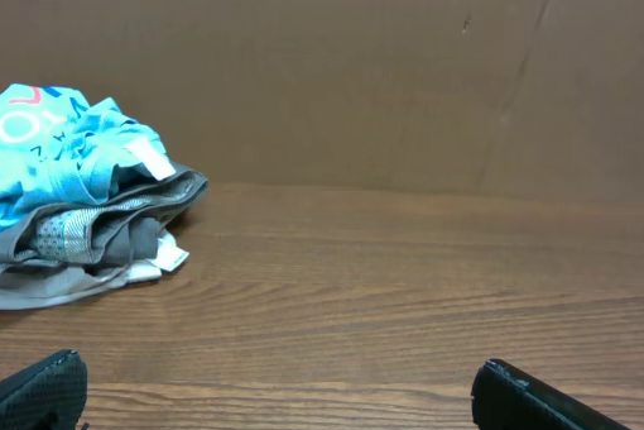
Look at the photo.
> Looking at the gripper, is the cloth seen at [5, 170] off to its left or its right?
Left, no doubt.
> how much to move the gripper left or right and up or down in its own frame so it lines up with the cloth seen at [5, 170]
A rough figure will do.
It's 22 cm left and 3 cm down.
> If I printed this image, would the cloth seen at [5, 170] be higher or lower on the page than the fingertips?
The cloth seen at [5, 170] is higher in the image.
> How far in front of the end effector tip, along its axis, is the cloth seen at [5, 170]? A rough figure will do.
The cloth seen at [5, 170]: 24 cm.
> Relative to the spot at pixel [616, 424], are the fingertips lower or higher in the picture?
The fingertips are higher in the picture.
